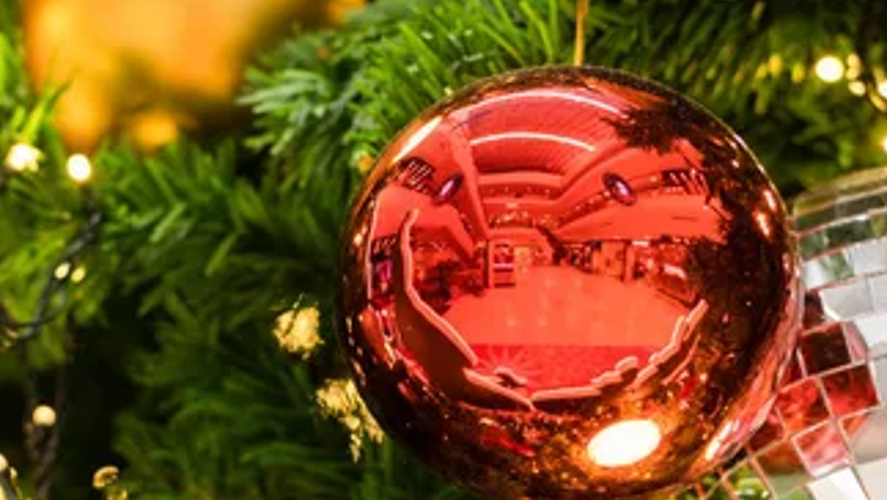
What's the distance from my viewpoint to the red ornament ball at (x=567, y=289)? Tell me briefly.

Measured from the camera, the red ornament ball at (x=567, y=289) is 31.8 cm away.

